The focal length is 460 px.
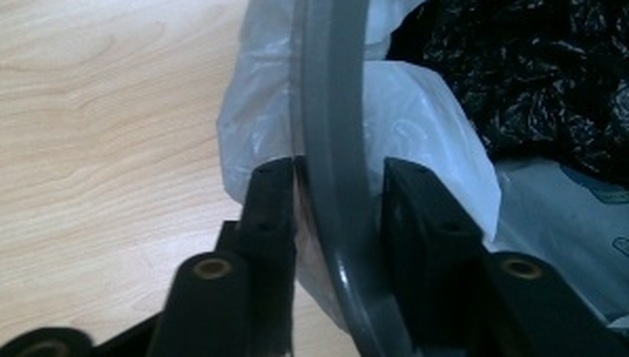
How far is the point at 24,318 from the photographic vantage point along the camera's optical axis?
39.7cm

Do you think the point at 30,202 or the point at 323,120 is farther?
the point at 30,202

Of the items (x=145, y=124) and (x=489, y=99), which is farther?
(x=145, y=124)

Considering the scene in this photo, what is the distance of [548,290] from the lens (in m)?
0.068

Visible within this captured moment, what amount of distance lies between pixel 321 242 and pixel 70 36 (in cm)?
35.1

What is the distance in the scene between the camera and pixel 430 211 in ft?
0.274

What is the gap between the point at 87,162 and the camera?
0.373 m

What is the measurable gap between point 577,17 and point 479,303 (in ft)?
0.720

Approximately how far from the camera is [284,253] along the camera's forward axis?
0.254ft

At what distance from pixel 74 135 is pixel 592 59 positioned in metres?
0.366

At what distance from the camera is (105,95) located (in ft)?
1.193

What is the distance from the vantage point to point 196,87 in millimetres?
365

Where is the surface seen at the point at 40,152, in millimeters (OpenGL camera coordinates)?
(-230, 22, -370)

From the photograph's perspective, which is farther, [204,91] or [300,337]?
[300,337]

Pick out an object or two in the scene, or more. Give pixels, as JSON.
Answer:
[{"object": "white liner", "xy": [416, 110]}]

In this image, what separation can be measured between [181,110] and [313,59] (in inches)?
11.94

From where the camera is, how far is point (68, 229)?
0.384m

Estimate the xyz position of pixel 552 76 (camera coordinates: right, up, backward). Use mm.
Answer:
(122, 52, -238)
